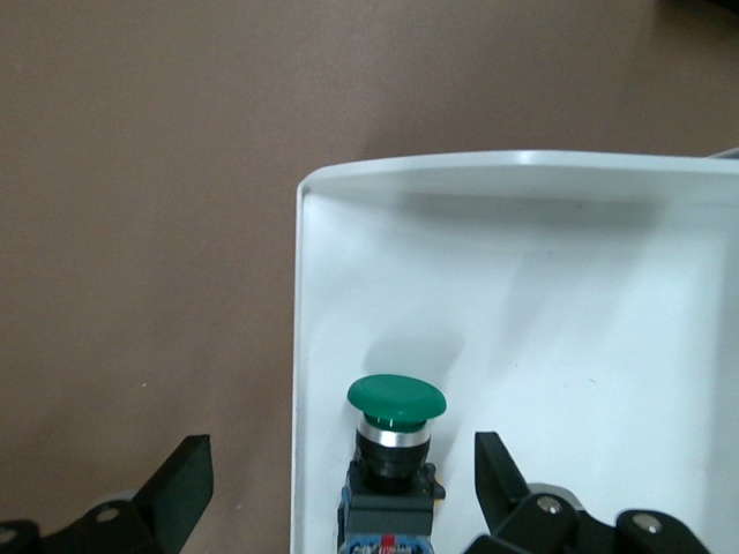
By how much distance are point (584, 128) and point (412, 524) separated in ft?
0.809

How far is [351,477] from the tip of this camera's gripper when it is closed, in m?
0.020

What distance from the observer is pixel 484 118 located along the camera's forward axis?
10.72 inches

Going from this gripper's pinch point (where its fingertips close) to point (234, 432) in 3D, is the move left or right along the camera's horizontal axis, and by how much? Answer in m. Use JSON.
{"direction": "left", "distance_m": 0.073}

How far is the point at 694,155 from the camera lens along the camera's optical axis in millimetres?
284

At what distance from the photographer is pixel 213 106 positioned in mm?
259

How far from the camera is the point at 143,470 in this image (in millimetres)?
269

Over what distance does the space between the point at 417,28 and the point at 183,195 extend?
0.171 meters

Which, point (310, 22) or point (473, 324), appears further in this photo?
point (310, 22)

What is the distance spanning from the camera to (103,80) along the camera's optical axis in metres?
0.253

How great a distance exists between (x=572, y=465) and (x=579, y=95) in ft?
0.709

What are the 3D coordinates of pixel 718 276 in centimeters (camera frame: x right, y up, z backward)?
(15.7, 0.1, -20.0)

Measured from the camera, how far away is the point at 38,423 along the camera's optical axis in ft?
0.861

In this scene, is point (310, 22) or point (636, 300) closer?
point (636, 300)

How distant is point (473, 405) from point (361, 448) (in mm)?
58

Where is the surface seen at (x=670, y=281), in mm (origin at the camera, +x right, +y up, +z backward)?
(137, -1, -204)

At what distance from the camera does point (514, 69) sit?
0.892 feet

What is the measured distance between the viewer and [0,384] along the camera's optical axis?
0.259m

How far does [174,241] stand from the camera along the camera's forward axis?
0.262 m

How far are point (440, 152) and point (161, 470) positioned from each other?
0.221 metres

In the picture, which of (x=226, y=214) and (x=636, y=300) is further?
(x=226, y=214)

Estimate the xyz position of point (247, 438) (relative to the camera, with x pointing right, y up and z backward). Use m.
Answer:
(-0.076, -0.097, -0.272)

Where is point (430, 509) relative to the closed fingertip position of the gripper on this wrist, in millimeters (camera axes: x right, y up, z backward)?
(32, -26, -2)

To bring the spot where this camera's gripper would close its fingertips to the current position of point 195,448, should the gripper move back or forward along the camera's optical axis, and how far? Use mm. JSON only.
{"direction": "back", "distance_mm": 27}

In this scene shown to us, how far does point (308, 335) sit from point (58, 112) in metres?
0.202
